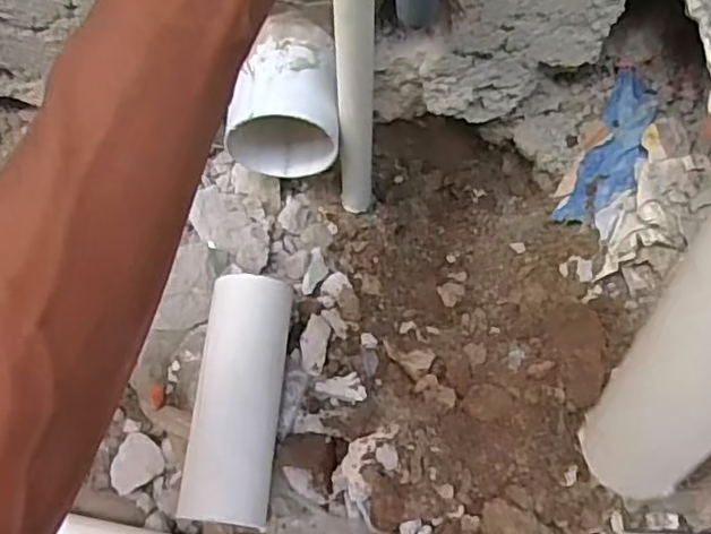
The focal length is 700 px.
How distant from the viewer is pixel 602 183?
1.985 feet

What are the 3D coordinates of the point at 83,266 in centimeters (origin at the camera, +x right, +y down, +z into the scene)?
(-7.6, 0.0, 19.5)

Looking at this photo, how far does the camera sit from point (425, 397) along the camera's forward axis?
50.6cm

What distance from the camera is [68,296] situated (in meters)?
0.19

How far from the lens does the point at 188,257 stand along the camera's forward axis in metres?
0.57

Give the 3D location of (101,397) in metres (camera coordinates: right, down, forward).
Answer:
(-0.077, 0.039, 0.210)

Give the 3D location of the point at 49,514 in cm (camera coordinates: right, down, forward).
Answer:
(-8.9, 7.2, 20.3)

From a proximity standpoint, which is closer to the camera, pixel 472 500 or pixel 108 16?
pixel 108 16

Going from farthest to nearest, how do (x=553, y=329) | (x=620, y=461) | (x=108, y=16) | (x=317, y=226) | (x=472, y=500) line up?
(x=317, y=226), (x=553, y=329), (x=472, y=500), (x=620, y=461), (x=108, y=16)

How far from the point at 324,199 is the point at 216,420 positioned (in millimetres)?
251

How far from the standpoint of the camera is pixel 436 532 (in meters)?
0.47

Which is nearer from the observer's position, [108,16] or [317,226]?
[108,16]

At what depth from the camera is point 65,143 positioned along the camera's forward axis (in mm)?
191

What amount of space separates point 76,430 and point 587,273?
1.539 ft

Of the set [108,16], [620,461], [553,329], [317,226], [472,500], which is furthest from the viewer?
[317,226]

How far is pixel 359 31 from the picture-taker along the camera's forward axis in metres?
0.46

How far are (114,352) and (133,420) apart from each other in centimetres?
37.7

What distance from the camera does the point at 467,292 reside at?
0.63 m

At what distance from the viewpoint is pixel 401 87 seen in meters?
0.64

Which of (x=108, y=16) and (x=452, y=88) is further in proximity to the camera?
(x=452, y=88)

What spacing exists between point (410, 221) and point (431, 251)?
0.153 ft

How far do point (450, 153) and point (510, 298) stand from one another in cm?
18.3

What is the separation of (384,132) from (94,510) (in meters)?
0.42
